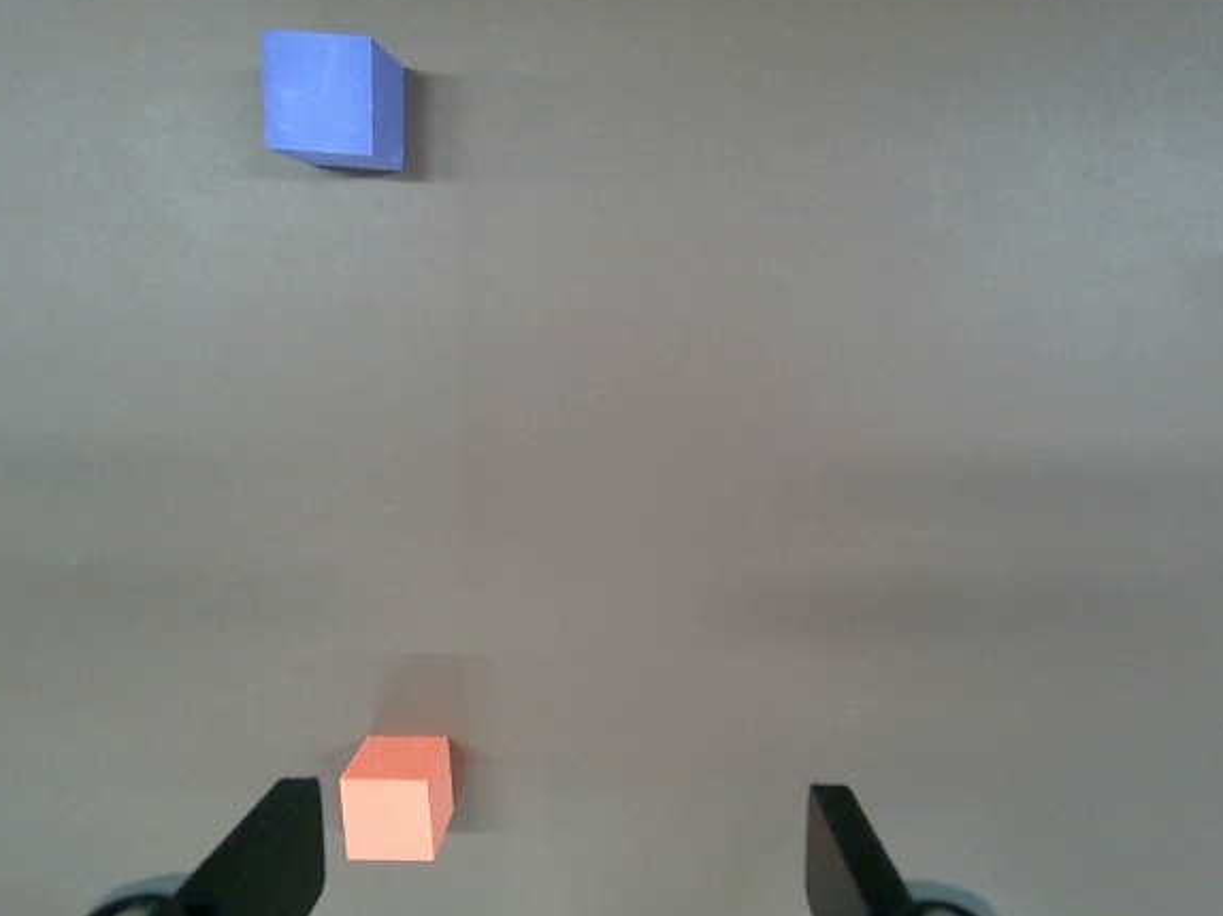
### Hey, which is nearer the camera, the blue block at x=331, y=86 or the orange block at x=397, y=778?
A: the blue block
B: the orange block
A

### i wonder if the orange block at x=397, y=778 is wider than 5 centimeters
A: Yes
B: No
A

